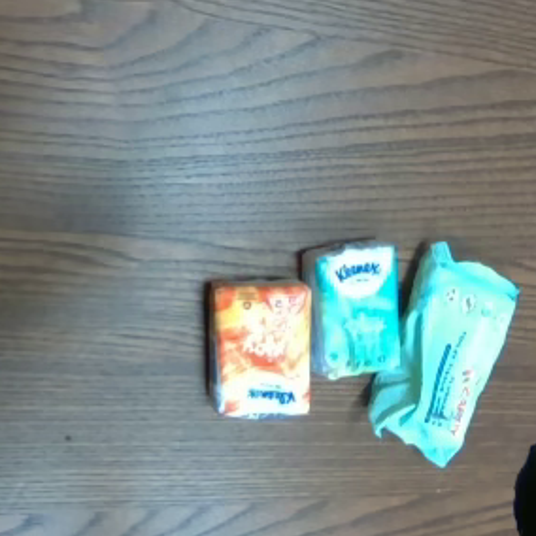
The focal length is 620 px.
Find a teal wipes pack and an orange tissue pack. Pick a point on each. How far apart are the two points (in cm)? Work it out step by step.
Teal wipes pack: pixel (461, 299), depth ≈ 36.8 cm
Orange tissue pack: pixel (259, 312), depth ≈ 32.8 cm
Difference in the image plane ≈ 12.3 cm
Depth difference = 36.8 - 32.8 = 4.0 cm
Total distance = √(difference in the image plane² + depth difference²) = √(12.3² + 4.0²) = 12.9 cm
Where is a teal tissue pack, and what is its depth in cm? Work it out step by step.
Location: (348, 270)
Edge pixels: (347, 243), (361, 373)
Size in the image = √((361 - 347)² + (373 - 243)²) = 131 px
Real size ≈ 7.5 cm
Depth = focal length × real size / size in the image = 620 × 7.5 / 131 = 35.5 cm
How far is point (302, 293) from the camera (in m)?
0.332
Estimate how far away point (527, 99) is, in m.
0.387
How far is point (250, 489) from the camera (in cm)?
37.7
